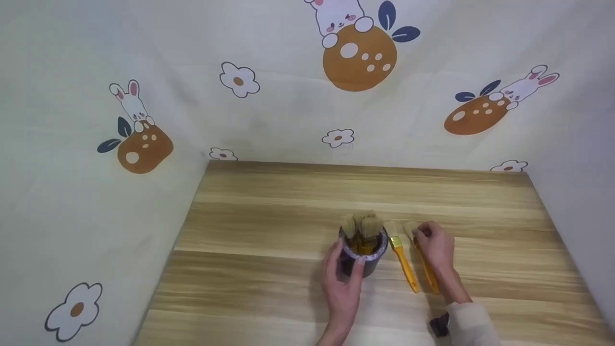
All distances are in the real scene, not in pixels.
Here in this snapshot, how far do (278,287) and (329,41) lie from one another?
53.7 centimetres

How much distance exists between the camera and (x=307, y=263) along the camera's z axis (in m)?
0.629

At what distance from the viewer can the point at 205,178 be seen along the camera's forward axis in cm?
79.3

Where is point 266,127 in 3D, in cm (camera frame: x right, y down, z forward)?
(-11.9, -11.6, 67.2)

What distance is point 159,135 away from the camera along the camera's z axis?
56.1 cm

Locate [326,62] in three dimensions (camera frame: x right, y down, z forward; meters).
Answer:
(0.028, -0.201, 0.466)

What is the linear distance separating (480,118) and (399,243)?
358mm

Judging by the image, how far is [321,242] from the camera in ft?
2.171

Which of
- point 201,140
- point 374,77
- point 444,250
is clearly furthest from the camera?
point 201,140

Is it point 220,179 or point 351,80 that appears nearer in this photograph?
point 351,80

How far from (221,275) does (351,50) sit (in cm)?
57.8

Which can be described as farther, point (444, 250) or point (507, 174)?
point (507, 174)

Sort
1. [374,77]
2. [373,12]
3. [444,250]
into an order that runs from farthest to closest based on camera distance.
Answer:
[444,250], [374,77], [373,12]

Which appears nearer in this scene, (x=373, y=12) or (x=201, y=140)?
(x=373, y=12)

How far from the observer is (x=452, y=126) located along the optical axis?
613 millimetres

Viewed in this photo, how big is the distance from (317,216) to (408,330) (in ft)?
1.090

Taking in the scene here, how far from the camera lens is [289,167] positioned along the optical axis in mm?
801

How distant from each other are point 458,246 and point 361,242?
0.958 feet

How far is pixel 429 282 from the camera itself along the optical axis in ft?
1.926

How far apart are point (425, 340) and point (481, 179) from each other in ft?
1.588

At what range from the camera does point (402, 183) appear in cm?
75.2

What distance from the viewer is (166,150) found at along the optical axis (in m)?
0.595

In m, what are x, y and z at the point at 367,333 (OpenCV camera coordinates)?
(0.116, 0.338, 0.524)
